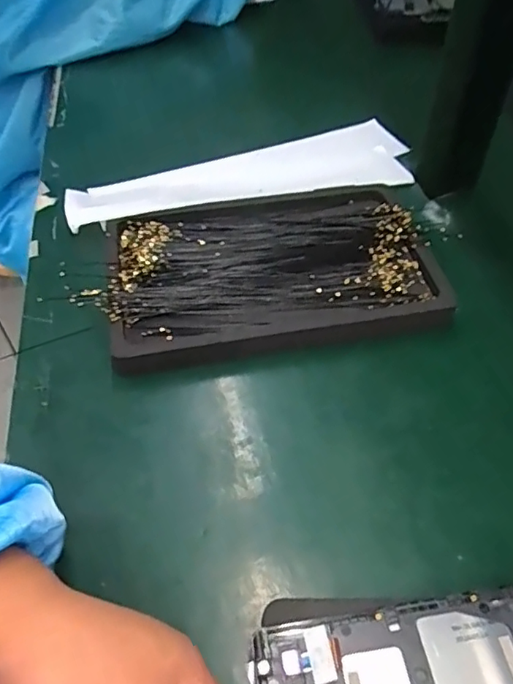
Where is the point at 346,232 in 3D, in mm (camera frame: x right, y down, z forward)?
(73, -88, 436)

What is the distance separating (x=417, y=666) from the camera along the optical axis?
24.1cm

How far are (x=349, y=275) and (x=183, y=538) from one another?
0.220 meters

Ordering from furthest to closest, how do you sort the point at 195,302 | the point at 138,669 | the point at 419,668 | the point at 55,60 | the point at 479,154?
1. the point at 55,60
2. the point at 479,154
3. the point at 195,302
4. the point at 419,668
5. the point at 138,669

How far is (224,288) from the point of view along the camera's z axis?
1.330 feet

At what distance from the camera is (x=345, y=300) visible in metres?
0.400

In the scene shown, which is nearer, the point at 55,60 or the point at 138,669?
the point at 138,669

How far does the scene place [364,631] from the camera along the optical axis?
9.83 inches

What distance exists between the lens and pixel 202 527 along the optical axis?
309 mm

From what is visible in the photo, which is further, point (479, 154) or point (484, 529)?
point (479, 154)

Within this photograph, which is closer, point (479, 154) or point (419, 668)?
point (419, 668)

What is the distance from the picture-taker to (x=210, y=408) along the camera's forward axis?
354mm

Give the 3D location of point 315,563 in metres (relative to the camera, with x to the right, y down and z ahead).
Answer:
(0.032, 0.120, 0.294)

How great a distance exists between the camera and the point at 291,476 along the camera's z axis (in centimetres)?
33.1

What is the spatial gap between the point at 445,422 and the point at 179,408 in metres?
0.170

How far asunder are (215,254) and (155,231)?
57mm

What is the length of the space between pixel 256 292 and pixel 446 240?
0.158 meters

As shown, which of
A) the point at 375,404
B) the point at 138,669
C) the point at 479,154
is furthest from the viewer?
the point at 479,154

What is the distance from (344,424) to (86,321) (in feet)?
0.625

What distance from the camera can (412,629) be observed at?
0.250 meters

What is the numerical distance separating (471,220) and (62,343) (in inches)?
13.60

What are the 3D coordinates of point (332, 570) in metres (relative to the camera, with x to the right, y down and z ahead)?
(0.041, 0.123, 0.292)

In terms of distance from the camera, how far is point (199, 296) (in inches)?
15.83
